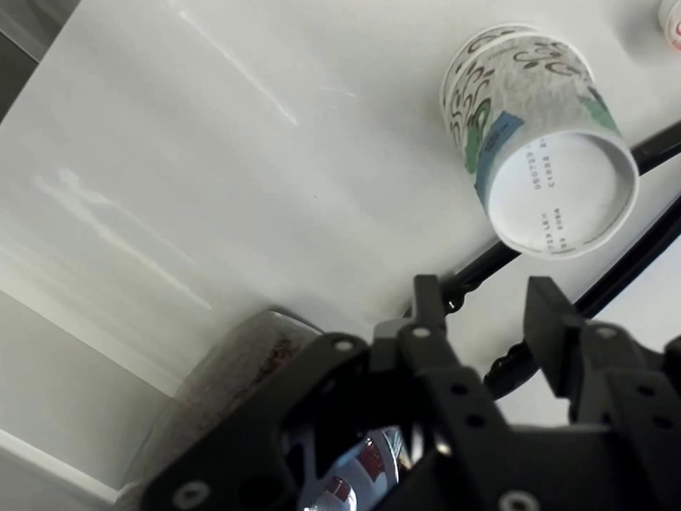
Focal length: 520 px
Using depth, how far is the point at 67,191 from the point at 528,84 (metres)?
0.339 metres
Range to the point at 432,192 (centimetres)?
36.9 centimetres
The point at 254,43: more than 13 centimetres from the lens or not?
yes
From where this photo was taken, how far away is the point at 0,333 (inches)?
17.7 inches
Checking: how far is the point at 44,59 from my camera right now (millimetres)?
356 millimetres
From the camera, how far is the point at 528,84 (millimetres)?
233 millimetres
